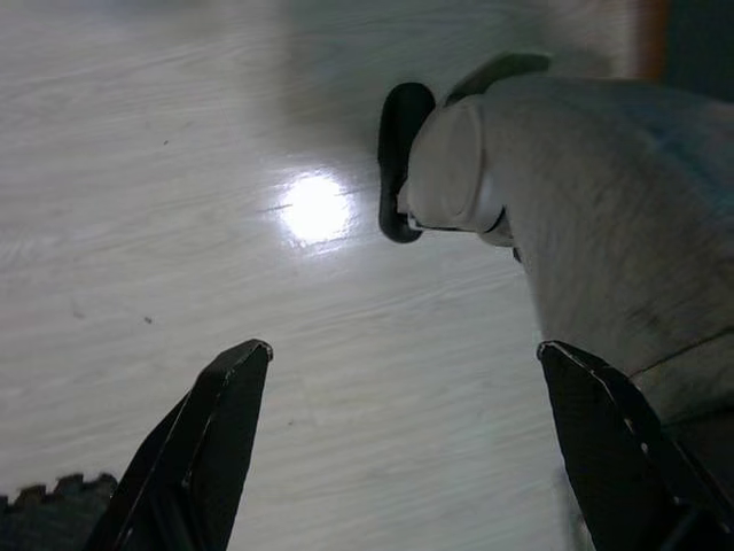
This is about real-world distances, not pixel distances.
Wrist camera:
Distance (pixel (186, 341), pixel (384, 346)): 28 cm
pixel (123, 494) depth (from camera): 7 cm
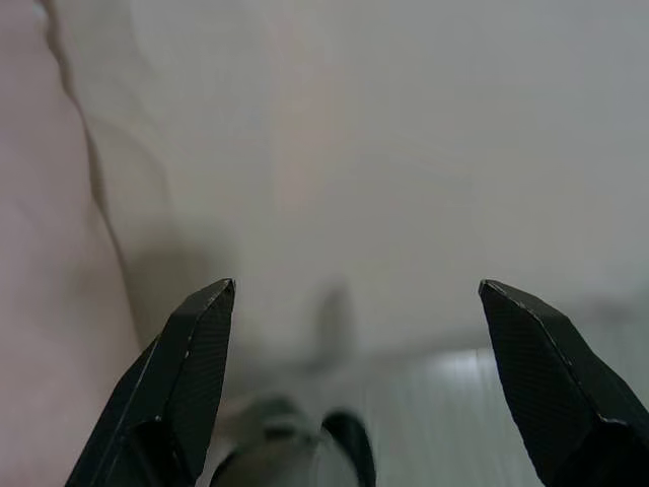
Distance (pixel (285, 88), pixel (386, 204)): 9 cm
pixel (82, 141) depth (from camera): 25 cm
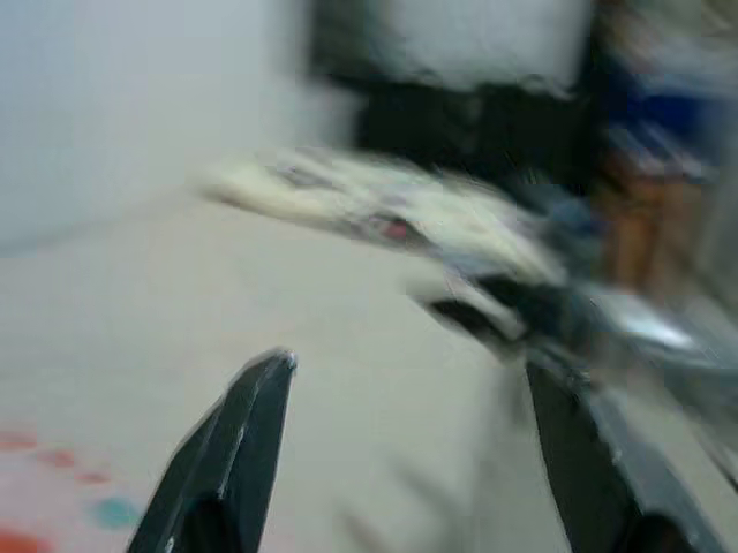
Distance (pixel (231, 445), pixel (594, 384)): 7 cm
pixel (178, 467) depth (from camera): 7 cm
